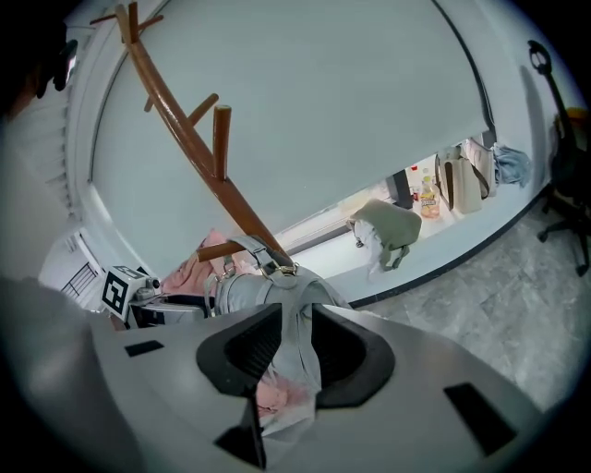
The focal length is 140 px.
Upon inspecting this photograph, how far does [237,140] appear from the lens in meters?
0.526

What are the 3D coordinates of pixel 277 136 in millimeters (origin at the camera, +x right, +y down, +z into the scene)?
(-80, -417, 512)

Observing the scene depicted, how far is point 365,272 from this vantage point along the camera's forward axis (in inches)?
23.57

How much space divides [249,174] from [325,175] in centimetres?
35.1

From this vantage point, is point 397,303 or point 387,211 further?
point 397,303

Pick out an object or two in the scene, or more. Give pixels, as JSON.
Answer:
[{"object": "grey strap", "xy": [301, 333]}, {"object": "window ledge", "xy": [441, 242]}]

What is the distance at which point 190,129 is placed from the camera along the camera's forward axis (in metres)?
0.143

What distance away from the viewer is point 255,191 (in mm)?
655

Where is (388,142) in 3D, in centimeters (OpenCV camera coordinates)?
(39.6, -40.1, 47.4)

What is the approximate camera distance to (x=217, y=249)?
0.167 m

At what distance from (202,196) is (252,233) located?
2.298 feet

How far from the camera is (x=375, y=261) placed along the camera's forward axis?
527 millimetres

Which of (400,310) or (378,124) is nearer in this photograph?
(378,124)

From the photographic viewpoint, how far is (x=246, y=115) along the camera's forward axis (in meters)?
0.464

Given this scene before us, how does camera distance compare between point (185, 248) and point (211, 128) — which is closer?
point (211, 128)

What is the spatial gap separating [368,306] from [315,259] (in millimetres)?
455

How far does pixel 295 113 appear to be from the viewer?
45.5 centimetres

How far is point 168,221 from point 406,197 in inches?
60.93
